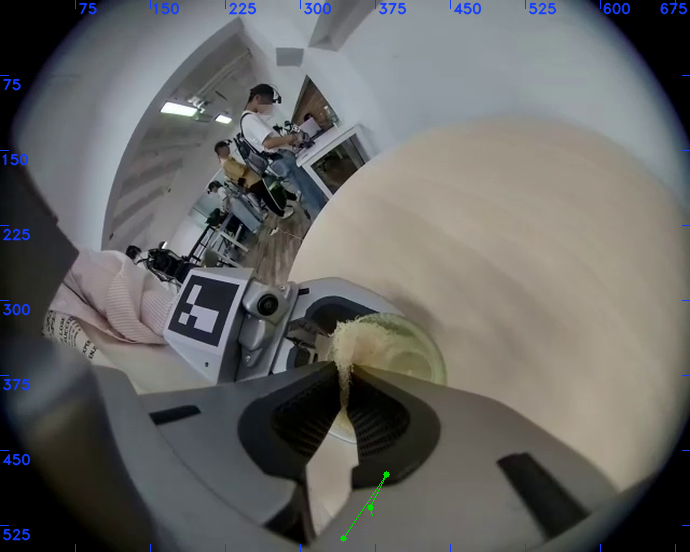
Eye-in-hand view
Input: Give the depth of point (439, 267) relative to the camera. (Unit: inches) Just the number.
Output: 7.9
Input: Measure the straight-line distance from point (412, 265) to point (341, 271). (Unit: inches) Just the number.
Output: 4.9
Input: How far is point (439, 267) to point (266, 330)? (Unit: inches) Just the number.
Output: 8.3
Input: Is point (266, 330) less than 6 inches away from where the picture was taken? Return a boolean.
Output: true
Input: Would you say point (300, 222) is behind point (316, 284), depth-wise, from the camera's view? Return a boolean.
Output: true
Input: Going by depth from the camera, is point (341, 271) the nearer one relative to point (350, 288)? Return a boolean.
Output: false
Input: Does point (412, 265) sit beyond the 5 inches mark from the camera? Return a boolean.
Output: true
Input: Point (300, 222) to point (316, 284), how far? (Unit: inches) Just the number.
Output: 94.0
